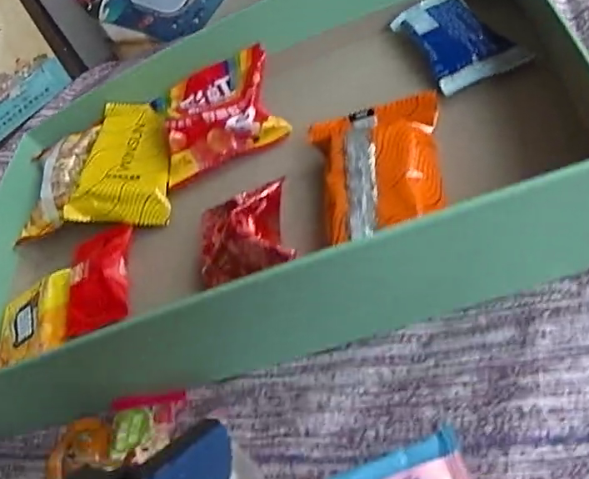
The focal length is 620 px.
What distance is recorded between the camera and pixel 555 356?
0.685 feet

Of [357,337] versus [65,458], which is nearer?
[357,337]

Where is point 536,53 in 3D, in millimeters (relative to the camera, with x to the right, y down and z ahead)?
(129, -104, 311)

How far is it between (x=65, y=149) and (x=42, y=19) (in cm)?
24.6

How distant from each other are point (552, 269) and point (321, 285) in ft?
0.293

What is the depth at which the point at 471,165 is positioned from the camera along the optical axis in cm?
28.4

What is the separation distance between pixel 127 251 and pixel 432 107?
0.632ft

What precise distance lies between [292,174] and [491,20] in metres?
0.153

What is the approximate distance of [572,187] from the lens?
0.191m

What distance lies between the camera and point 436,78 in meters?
0.336

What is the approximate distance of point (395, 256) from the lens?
21.6 cm

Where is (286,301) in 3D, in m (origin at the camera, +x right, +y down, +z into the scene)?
(-0.003, 0.023, 0.235)

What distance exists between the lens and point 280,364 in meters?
0.271

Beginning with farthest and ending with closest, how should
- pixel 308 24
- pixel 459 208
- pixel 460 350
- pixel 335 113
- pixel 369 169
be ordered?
pixel 308 24
pixel 335 113
pixel 369 169
pixel 460 350
pixel 459 208

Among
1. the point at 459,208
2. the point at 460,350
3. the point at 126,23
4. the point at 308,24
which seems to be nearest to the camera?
the point at 459,208

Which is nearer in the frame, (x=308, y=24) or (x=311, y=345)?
(x=311, y=345)

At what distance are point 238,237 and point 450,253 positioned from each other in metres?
0.105

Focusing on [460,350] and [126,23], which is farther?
[126,23]

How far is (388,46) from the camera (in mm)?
380

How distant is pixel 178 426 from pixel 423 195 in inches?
6.01

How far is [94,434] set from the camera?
28.3 cm

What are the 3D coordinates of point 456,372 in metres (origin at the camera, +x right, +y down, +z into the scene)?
(0.061, 0.051, 0.226)

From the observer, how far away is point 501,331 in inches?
8.94
